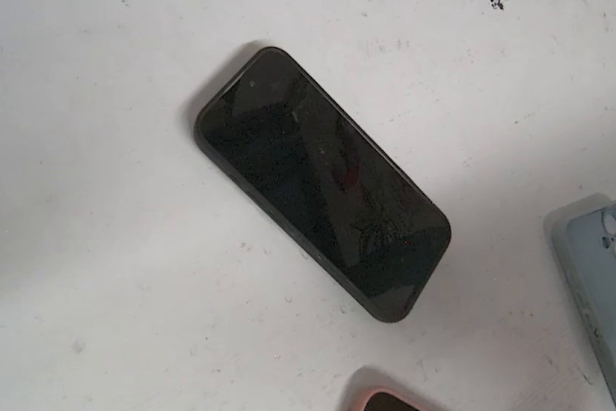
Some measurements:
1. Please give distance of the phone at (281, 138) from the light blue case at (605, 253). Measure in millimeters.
Looks like 242 millimeters.
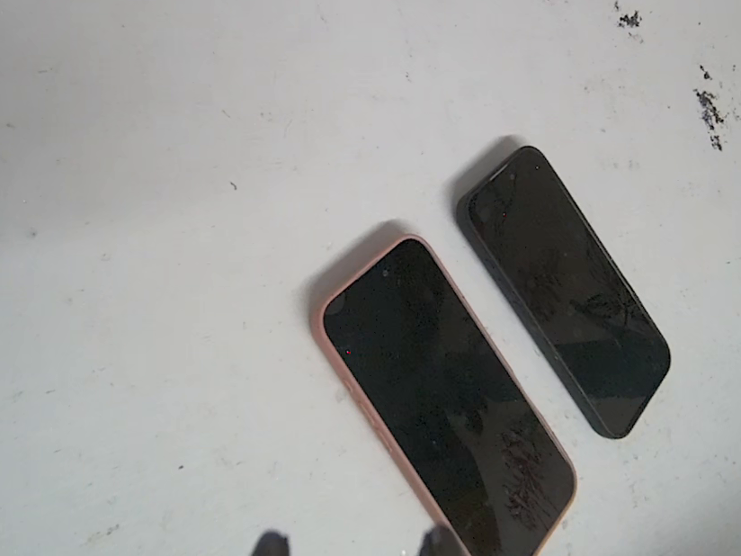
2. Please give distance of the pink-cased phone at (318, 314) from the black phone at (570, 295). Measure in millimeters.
Looks like 151 millimeters.
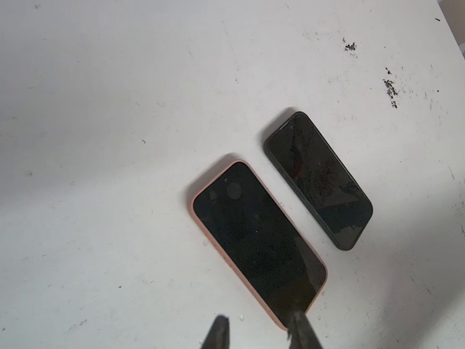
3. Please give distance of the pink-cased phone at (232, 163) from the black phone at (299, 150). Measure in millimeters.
Looks like 80 millimeters.
